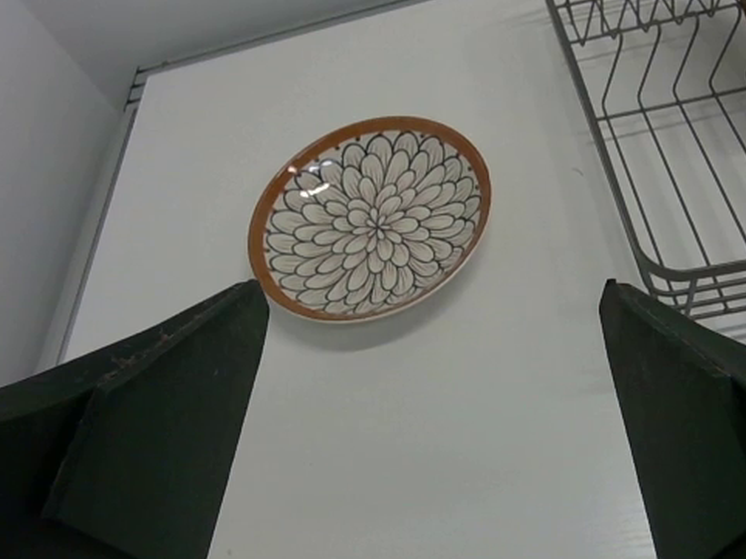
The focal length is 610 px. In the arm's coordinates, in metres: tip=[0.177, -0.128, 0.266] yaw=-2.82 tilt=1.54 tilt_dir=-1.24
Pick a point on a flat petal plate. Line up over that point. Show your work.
Flat petal plate: pixel (370, 217)
Where the gripper would land: (522, 530)
Error right in the image ≈ -0.112 m
Error up in the image ≈ 0.247 m
Image right, in the arm's axes = (cos(yaw), sin(yaw)) = (cos(-2.82), sin(-2.82)) = (-0.949, -0.316)
Image up, in the arm's axes = (-sin(yaw), cos(yaw)) = (0.316, -0.949)
Move = error right × image right + error up × image up = -0.112 × (-0.949, -0.316) + 0.247 × (0.316, -0.949) = (0.184, -0.199) m
Goal = tip + move = (0.177, -0.128) + (0.184, -0.199) = (0.361, -0.327) m
Distance to move = √(0.184² + (-0.199)²) = 0.271 m
Lined up already (within 0.02 m)? 0.271 ≥ 0.02, so no
